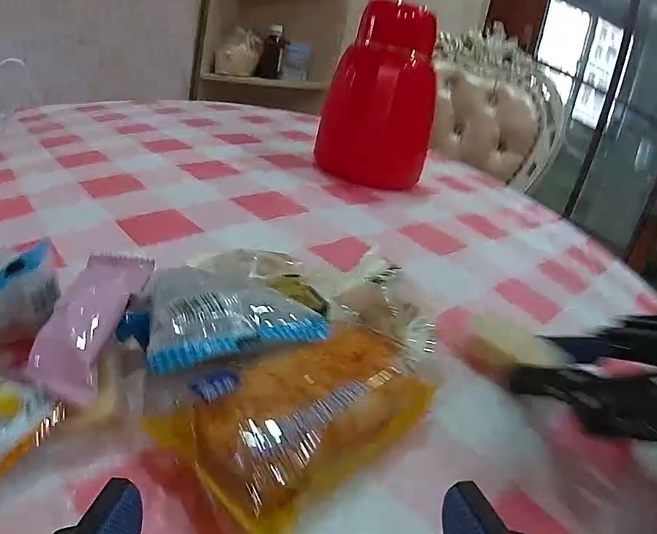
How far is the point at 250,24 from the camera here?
109.8cm

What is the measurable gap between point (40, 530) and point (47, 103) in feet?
4.86

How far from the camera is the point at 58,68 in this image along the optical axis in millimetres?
1132

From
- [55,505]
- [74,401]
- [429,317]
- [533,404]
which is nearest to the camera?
[55,505]

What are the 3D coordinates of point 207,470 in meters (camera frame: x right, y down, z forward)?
(-0.041, 0.068, 0.138)

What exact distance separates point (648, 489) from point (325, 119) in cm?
47.4

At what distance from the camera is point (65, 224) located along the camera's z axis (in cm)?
32.2

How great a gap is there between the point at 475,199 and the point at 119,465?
56.3 cm

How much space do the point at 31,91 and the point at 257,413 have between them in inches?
61.08

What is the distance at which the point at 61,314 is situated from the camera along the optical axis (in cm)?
17.6

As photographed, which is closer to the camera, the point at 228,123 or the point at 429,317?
the point at 429,317

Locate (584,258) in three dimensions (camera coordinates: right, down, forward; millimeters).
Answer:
(340, -27, 534)

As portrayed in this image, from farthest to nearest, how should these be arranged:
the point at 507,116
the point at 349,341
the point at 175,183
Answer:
the point at 507,116 > the point at 175,183 > the point at 349,341

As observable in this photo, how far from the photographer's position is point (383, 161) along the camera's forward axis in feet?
1.65

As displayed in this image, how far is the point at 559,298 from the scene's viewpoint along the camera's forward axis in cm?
39.1

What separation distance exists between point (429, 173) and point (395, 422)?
548 mm

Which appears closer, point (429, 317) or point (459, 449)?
point (459, 449)

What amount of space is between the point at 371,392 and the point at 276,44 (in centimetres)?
114.5

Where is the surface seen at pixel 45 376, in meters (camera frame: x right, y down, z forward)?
(-0.114, 0.039, 0.152)

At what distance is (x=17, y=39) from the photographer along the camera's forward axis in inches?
43.70

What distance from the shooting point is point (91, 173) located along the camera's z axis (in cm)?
43.0

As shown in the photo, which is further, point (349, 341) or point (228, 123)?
point (228, 123)

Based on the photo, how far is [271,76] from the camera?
1.14 m
